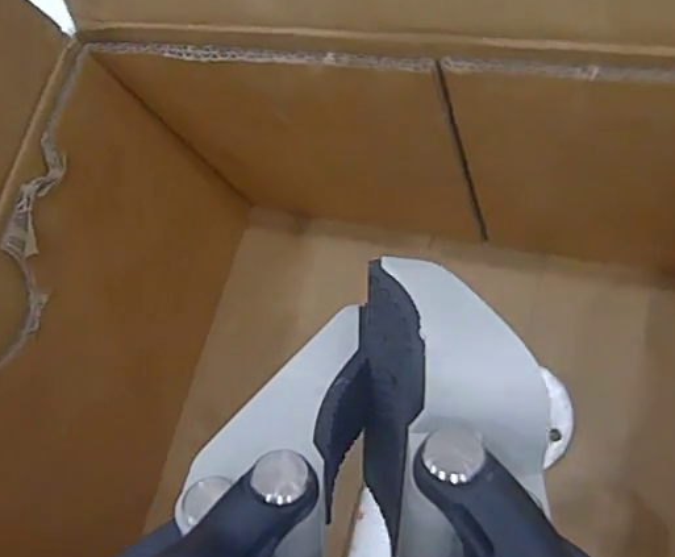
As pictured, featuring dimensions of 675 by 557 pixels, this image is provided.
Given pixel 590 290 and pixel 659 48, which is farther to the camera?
pixel 590 290

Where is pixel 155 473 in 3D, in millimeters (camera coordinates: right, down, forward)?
(-101, 107, 345)

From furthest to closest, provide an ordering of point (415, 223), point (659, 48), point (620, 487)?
point (415, 223), point (620, 487), point (659, 48)

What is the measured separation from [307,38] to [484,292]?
6.63 inches

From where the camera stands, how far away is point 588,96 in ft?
0.620

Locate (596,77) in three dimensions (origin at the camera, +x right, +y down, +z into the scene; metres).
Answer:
(0.074, -0.058, 0.180)

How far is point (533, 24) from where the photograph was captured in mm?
177

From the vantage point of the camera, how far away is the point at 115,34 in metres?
0.248

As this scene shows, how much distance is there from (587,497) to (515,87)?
0.190 meters

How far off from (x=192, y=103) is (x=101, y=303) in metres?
0.099

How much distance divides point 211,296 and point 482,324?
0.281m

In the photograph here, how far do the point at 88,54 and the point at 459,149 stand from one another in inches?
5.99

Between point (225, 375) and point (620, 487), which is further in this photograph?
point (225, 375)

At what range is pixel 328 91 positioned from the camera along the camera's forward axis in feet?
0.752

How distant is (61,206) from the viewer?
0.265 m

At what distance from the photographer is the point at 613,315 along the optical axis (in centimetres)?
30.0

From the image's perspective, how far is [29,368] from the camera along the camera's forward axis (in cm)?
26.1

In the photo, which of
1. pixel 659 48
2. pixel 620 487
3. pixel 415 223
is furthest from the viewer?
pixel 415 223

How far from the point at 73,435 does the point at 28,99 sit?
5.67 inches

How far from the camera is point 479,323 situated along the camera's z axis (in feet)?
0.348

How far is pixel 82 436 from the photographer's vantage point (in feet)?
0.958

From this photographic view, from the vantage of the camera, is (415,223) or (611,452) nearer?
(611,452)

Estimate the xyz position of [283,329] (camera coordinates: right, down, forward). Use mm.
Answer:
(-33, 30, 364)
